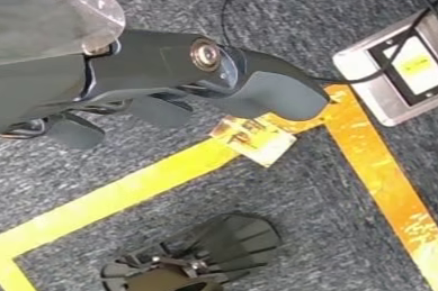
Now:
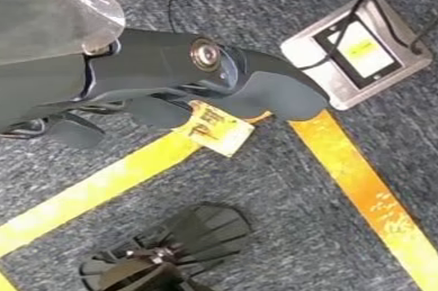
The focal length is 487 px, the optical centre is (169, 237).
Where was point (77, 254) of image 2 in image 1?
[99, 256]
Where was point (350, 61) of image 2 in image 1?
[404, 77]
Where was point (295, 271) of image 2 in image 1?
[321, 286]
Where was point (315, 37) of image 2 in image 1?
[370, 50]
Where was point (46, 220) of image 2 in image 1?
[72, 220]
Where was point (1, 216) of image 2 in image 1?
[27, 212]
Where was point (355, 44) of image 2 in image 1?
[410, 59]
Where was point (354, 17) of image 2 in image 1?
[413, 31]
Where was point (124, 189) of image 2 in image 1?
[155, 193]
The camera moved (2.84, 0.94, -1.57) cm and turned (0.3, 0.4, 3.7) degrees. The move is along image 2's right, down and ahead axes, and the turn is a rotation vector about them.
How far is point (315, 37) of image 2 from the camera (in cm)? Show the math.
Match in image 1: (370, 50)
Lens distortion: small
Corrected for the turn = (370, 50) rotated by (-0.3, -0.4, -3.7) degrees = (353, 41)
Parallax in x = 353 - 315 = 38 px
Pixels from centre = 353 - 169 = 184 px
Depth = (focal length * move right - pixels from centre * move ahead) / parallax = (487 * 2.84 - 184 * (-1.57)) / 38 = (1383.08 - (-288.88)) / 38 = 1671.96 / 38 = 44.0 cm
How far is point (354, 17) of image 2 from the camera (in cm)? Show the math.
Match in image 1: (413, 31)
Lens distortion: small
Corrected for the turn = (413, 31) rotated by (-0.3, -0.4, -3.7) degrees = (395, 20)
Parallax in x = 395 - 354 = 41 px
Pixels from centre = 395 - 169 = 226 px
Depth = (focal length * move right - pixels from centre * move ahead) / parallax = (487 * 2.84 - 226 * (-1.57)) / 41 = (1383.08 - (-354.82)) / 41 = 1737.9 / 41 = 42.4 cm
